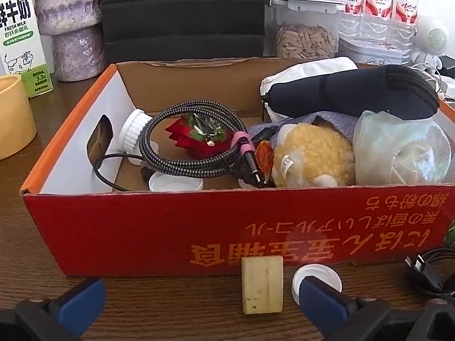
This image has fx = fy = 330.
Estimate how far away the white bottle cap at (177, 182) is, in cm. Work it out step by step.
Actual size ≈ 4.1 cm
Opposite edges: (149, 182), (202, 182)
Apparent size = 202 - 149 = 53 px
Depth = focal length · actual size / apparent size = 330 · 4.1 / 53 = 25.5 cm
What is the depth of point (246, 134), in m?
0.262
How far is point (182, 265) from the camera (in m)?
0.190
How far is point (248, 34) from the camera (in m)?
0.461
